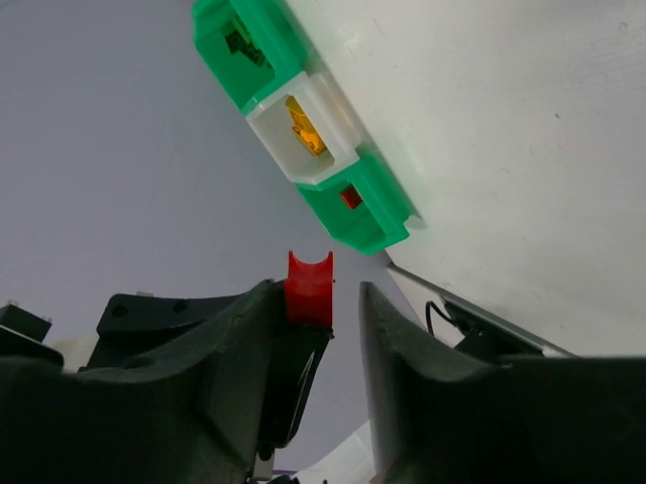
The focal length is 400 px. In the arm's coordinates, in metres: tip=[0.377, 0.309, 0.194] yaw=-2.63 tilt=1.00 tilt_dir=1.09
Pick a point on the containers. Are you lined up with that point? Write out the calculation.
Containers: pixel (304, 125)
Spot straight below the gripper: (640, 40)
Offset right in the picture ≈ -0.207 m
Offset up in the picture ≈ -0.310 m
Picture right, in the arm's axes = (cos(yaw), sin(yaw)) = (cos(-2.63), sin(-2.63)) = (-0.872, -0.490)
Picture up, in the arm's axes = (-sin(yaw), cos(yaw)) = (0.490, -0.872)
Move = offset right * picture right + offset up * picture up = -0.207 * (-0.872, -0.490) + (-0.310) * (0.490, -0.872) = (0.029, 0.372) m
Goal = tip + move = (0.377, 0.309) + (0.029, 0.372) = (0.406, 0.681) m
Length of the move = sqrt(0.029^2 + 0.372^2) = 0.373 m
Lined up (within 0.02 m)? 0.373 >= 0.02, so no
